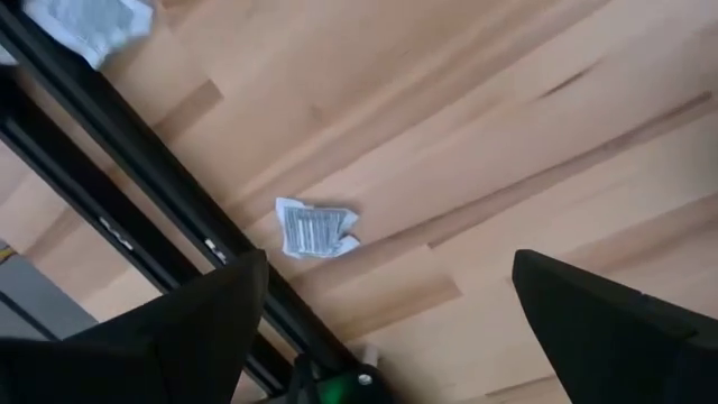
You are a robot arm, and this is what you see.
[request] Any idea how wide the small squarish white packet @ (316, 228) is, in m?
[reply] 0.045 m, roughly.
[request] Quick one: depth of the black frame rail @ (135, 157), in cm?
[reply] Its depth is about 21.2 cm.
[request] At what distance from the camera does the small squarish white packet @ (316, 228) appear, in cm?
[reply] Depth: 22.8 cm.
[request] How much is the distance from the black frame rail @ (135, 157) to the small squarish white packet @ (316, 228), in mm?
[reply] The distance is about 114 mm.
